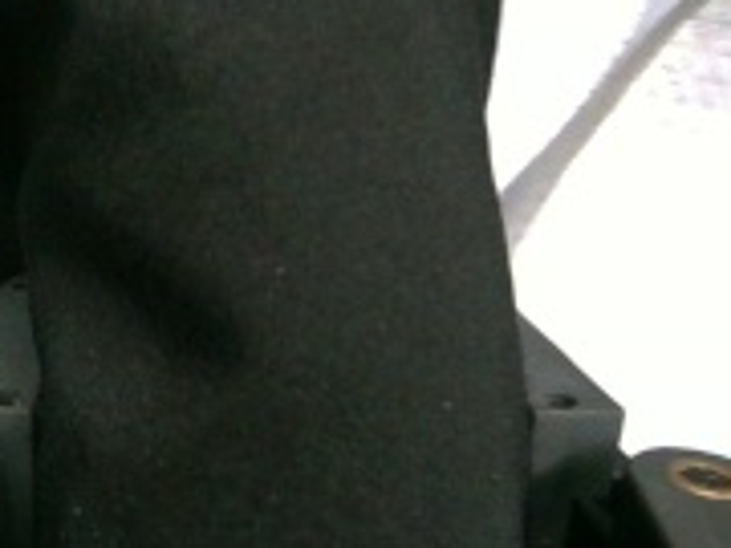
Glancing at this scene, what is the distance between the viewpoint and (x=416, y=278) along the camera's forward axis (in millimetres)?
74

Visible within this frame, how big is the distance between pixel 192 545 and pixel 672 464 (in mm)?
42

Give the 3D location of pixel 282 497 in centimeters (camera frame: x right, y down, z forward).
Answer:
(-0.7, 1.7, 6.8)

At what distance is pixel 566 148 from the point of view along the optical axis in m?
0.204

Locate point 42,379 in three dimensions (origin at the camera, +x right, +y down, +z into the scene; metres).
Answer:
(-0.028, 0.009, 0.073)

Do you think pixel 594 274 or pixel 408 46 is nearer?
pixel 408 46

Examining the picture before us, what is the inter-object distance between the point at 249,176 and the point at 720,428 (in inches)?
5.81

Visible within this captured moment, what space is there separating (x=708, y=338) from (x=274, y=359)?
5.86 inches

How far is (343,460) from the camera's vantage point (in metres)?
0.069

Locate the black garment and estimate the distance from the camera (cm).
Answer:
(257, 355), 6.9 cm

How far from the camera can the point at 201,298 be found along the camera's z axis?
0.070 metres

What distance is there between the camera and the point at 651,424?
18.4 centimetres

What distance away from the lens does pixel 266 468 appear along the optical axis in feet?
0.223

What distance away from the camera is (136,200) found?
7.1cm

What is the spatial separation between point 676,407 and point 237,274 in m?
0.140

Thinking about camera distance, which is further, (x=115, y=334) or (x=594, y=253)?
(x=594, y=253)

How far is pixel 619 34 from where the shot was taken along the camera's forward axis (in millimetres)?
220
